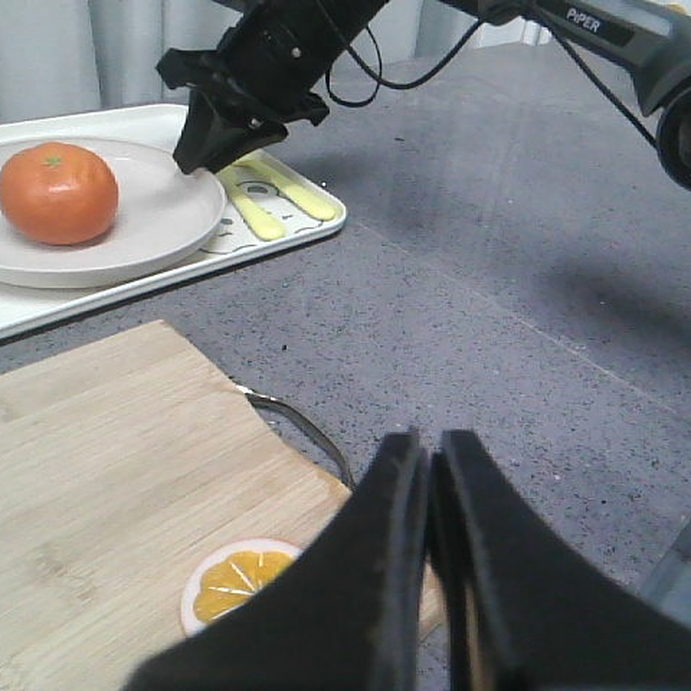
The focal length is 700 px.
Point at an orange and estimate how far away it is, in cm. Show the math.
Position in the image: (55, 187)
Endpoints: (57, 143), (57, 244)
Apparent size = 244 - 143 = 101 px
True size ≈ 6.7 cm
Depth = focal length · true size / apparent size = 700 · 6.7 / 101 = 46.4 cm
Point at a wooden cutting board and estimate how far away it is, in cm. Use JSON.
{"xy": [121, 459], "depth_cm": 33.6}
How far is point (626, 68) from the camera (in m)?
0.410
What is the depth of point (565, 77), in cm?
106.3
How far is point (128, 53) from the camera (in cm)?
69.7
